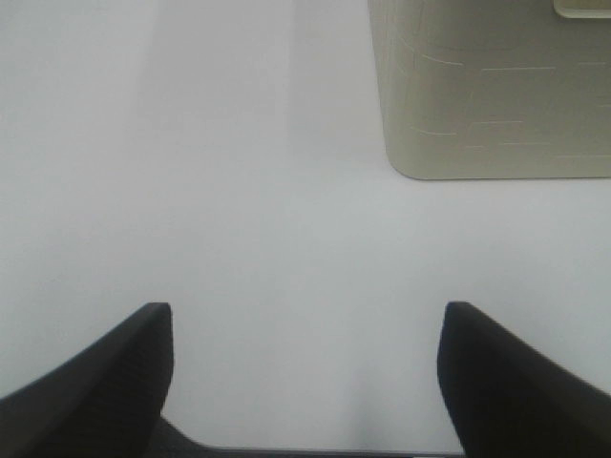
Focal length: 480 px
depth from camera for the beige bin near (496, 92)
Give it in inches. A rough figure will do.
around 12 in
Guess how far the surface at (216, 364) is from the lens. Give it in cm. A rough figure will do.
around 33 cm
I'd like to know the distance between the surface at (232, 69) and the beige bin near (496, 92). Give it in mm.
around 270 mm
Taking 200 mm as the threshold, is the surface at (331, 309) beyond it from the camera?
yes
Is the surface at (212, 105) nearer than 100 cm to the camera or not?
yes
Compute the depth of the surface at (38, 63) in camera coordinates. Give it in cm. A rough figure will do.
around 49 cm
